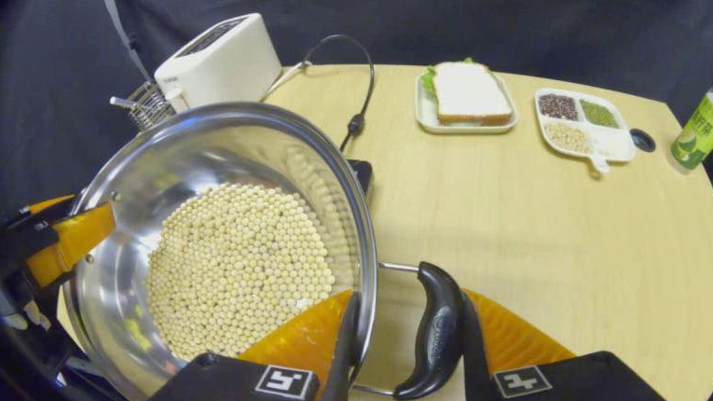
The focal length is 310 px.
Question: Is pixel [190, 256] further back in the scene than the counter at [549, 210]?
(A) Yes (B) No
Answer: (B)

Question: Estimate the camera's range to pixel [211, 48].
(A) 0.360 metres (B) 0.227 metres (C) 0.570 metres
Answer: (A)

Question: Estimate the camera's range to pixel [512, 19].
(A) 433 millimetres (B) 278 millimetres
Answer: (A)

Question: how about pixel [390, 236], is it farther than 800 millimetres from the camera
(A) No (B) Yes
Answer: (A)

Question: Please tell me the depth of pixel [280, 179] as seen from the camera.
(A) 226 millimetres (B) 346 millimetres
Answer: (A)

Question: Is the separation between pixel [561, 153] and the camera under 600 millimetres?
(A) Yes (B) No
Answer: (A)

